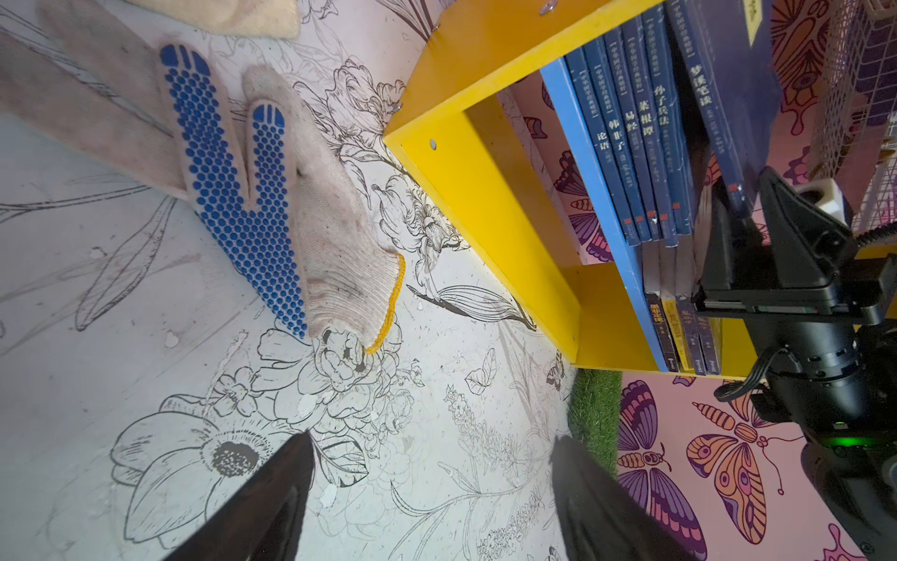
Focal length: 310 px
wrist view, how much up or down to line the jaws with the navy book at <724, 38>?

up: 12.3 cm

wrist view, how much up or down to line the jaws with the blue book at <577, 67>?

up: 10.7 cm

Would the gripper still be short of the blue book at <577, 67> after advancing 9 cm in the direction it points?

yes

For alignment with the navy book at <724, 38>, would you move the gripper left or right?

right

teleop check: sideways distance from claw to the blue book at <577, 67>?

right: 9.0 cm

Depth reading at the navy book at <724, 38>?

19.7 cm

